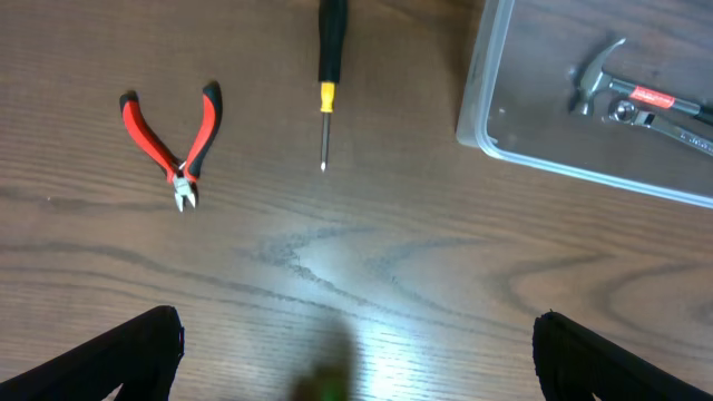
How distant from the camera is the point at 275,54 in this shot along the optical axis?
0.308 meters

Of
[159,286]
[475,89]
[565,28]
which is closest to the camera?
[475,89]

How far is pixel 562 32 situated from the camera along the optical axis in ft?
1.002

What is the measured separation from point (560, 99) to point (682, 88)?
4.17 inches

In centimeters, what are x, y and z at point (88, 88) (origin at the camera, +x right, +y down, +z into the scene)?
(-23.5, -9.7, 31.0)

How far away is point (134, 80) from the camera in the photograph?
310mm

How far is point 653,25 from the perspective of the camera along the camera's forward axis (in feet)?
0.999

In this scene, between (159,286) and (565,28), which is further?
(159,286)

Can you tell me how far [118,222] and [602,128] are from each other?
439 mm

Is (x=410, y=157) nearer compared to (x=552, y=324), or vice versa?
(x=552, y=324)

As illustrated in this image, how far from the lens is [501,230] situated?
327mm

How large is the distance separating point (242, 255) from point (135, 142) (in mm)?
134

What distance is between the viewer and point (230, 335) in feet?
1.106

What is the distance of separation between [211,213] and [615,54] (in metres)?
0.379

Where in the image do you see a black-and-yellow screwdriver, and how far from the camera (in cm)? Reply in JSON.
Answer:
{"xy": [325, 82], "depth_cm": 30.0}

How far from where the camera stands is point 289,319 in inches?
13.21

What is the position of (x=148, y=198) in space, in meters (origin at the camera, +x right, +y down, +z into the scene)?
(-0.189, -0.002, 0.322)

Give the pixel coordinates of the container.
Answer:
[479, 106]

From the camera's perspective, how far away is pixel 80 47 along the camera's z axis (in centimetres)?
30.6
